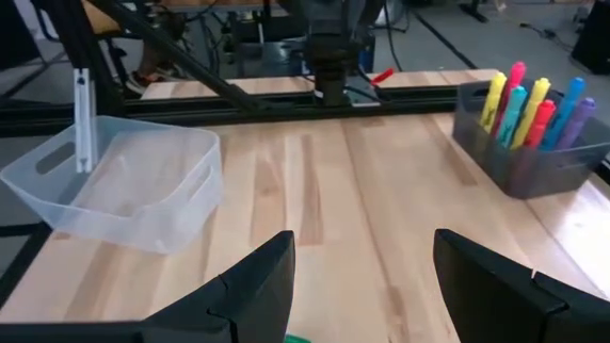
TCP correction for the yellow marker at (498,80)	203 millimeters right / 30 millimeters up
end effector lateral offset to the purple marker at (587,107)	284 millimeters right
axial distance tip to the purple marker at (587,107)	322 millimeters
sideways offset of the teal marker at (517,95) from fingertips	211 millimeters right
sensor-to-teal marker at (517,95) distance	430 millimeters
